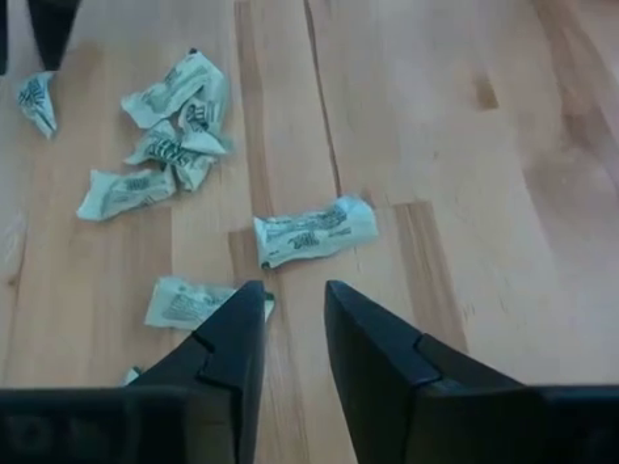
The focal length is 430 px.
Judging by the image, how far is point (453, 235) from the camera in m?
0.206

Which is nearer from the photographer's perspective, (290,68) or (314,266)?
(314,266)

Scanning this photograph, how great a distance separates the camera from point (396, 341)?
7.3cm

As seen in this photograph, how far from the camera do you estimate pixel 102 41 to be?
26.7 cm

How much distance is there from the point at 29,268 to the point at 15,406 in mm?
225

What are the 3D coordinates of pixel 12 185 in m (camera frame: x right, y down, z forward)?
(-0.177, -0.028, 0.236)

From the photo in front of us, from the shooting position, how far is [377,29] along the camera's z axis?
0.819 ft

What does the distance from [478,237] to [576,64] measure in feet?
0.355

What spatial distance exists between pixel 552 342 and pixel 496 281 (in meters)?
0.032

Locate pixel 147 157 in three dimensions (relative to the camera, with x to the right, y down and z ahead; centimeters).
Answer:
(-8.9, -4.1, 22.7)

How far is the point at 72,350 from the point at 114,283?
3.8 centimetres

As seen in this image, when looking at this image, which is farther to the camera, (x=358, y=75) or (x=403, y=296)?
(x=358, y=75)

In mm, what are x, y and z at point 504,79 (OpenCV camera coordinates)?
(100, -79, 232)

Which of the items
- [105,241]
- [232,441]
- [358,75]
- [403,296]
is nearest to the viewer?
[232,441]

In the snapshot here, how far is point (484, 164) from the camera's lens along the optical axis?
0.216 meters

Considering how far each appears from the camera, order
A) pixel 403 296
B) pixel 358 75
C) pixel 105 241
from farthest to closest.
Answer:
pixel 358 75, pixel 105 241, pixel 403 296

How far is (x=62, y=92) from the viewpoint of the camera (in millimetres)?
256

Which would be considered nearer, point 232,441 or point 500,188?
point 232,441

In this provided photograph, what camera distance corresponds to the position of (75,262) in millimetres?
216

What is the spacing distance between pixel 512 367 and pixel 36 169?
10.57 inches

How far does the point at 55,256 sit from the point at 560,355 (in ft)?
0.802

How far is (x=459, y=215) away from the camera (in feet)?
0.684

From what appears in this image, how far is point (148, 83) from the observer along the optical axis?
9.91 inches
